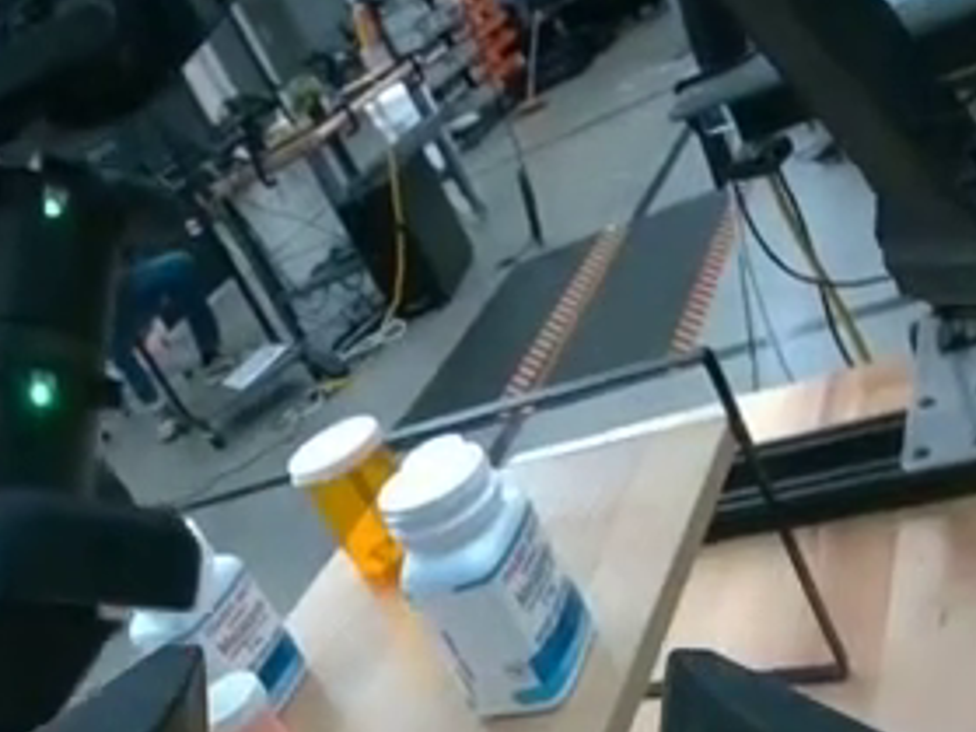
If a detector's box slid from the white cap near (337, 450) onto the white bottle near (491, 590) by mistake, did it slide right or left? right
To centre the white cap near (337, 450) in the shot, which way should the camera pan, right or left? left
